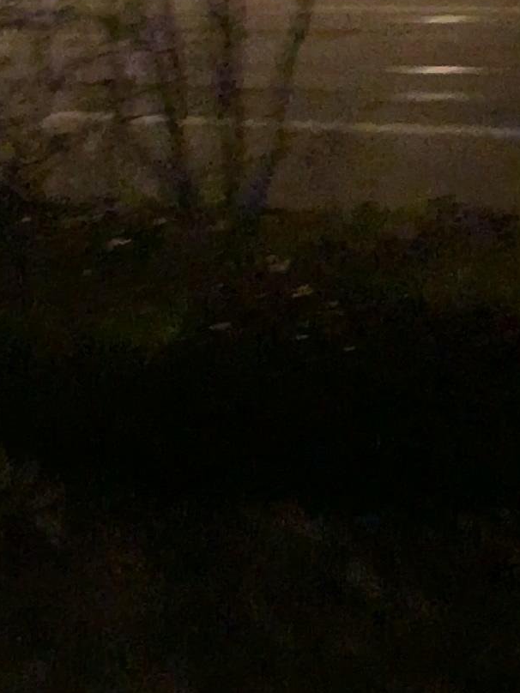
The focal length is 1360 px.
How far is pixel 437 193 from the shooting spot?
168 inches

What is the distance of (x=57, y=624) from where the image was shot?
2.80 m

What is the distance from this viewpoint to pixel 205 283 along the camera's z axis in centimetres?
416

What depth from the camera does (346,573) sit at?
3003mm

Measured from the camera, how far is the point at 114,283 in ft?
13.5

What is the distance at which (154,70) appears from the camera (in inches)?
159
